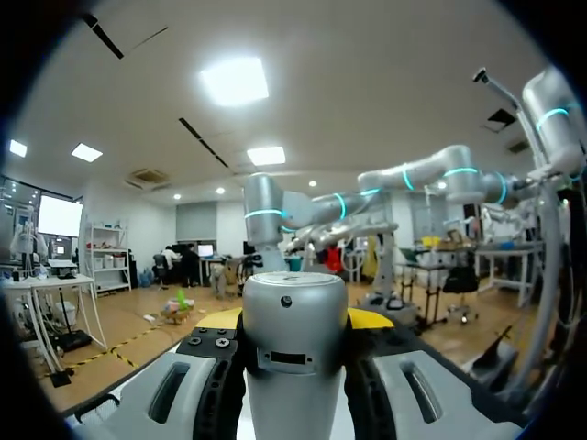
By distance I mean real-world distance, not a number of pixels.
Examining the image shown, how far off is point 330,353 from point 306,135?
299.7 centimetres

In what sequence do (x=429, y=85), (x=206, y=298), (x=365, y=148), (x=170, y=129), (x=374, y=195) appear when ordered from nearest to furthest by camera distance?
1. (x=374, y=195)
2. (x=429, y=85)
3. (x=170, y=129)
4. (x=365, y=148)
5. (x=206, y=298)

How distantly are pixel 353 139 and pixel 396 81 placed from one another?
138.7cm

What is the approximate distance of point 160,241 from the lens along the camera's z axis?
14.307 feet

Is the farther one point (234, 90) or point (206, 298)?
point (206, 298)

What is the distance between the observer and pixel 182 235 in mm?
4672

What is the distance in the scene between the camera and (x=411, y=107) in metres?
1.838

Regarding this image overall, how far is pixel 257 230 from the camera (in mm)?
483

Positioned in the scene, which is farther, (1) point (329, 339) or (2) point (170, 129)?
(2) point (170, 129)

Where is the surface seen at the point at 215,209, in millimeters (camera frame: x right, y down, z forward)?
(-2174, -457, 4826)

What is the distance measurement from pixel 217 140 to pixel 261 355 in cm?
309.5

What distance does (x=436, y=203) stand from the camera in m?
4.147

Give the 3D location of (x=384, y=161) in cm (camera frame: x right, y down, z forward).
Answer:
(177.4, -133.1, 355.2)

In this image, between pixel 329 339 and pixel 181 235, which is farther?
pixel 181 235

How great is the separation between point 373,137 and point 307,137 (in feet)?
3.494

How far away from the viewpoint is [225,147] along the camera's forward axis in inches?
110.51

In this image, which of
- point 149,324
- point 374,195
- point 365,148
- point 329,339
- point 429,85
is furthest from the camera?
point 365,148

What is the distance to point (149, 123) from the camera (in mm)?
1707

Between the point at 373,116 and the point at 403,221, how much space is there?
11.931ft

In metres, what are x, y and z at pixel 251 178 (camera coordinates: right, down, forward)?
(-0.125, -0.131, 0.503)

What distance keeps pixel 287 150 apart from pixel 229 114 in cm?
133.3

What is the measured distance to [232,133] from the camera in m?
2.453

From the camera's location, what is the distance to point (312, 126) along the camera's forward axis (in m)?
2.472
